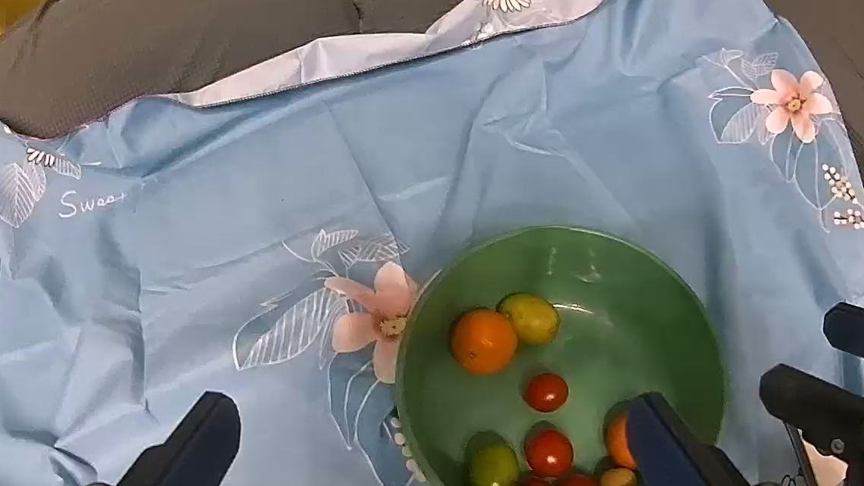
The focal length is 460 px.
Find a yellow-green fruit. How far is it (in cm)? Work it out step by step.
Location: (535, 321)
Edges: (515, 294), (550, 341)
Span in pixels = √((550 - 515)² + (341 - 294)²) = 59 px
Physical span ≈ 4.3 cm
Distance = focal length × physical span / span in pixels = 460 × 4.3 / 59 = 33.5 cm
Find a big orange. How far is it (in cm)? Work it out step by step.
Location: (481, 338)
Edges: (460, 318), (507, 365)
Span in pixels = √((507 - 460)² + (365 - 318)²) = 66 px
Physical span ≈ 4.6 cm
Distance = focal length × physical span / span in pixels = 460 × 4.6 / 66 = 32.1 cm
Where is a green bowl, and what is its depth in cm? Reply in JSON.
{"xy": [636, 331], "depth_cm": 32.4}
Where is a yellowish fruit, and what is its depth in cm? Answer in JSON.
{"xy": [619, 482], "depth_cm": 25.9}
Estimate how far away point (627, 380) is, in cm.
31.8
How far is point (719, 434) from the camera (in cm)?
22.2
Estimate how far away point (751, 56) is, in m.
0.47
